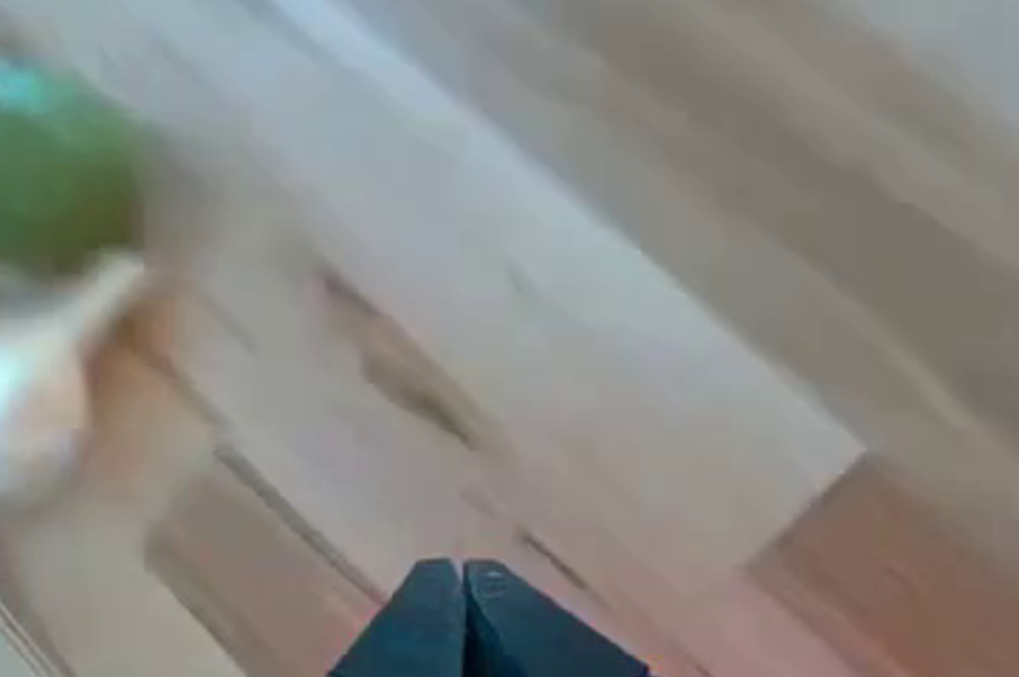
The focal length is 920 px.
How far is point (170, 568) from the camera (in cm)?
22.6
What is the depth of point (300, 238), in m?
0.204
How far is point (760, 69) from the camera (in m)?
0.165
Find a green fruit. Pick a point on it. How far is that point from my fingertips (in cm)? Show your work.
Where the fingertips would meet: pixel (476, 596), depth: about 10.9 cm
Green fruit: pixel (9, 145), depth: about 19.1 cm
Forward = object depth - fingertip depth = 19.1 - 10.9 = 8.2 cm
Right of the fingertips: about -9.0 cm
Down from the fingertips: about -8.1 cm
Distance = sqrt(forward^2 + right^2 + down^2) = sqrt(8.2^2 + (-9.0)^2 + (-8.1)^2) = 14.6 cm
